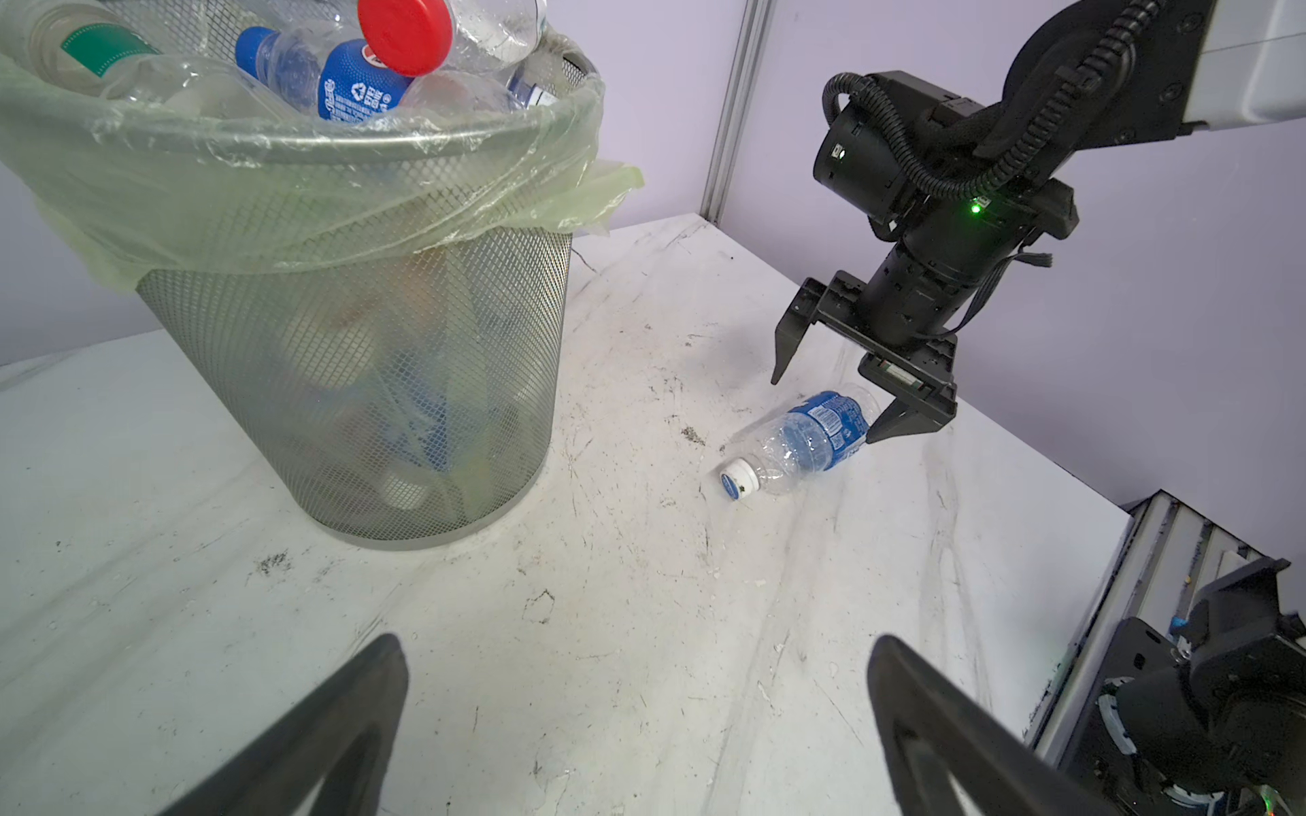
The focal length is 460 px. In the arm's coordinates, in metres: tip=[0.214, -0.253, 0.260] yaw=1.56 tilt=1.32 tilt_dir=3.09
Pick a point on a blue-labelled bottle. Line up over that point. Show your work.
Blue-labelled bottle: pixel (814, 432)
Spot straight below the gripper: below the image
Error right in the image ≈ 0.186 m
Error up in the image ≈ 0.258 m
Image right, in the arm's axes = (cos(yaw), sin(yaw)) = (cos(1.56), sin(1.56)) = (0.011, 1.000)
Image up, in the arm's axes = (-sin(yaw), cos(yaw)) = (-1.000, 0.011)
Move = error right × image right + error up × image up = 0.186 × (0.011, 1.000) + 0.258 × (-1.000, 0.011) = (-0.256, 0.189) m
New position = tip + move = (0.214, -0.253) + (-0.256, 0.189) = (-0.042, -0.064) m
Length of the move = √((-0.256)² + 0.189²) = 0.318 m
Lined up already (within 0.02 m)? 0.318 ≥ 0.02, so no
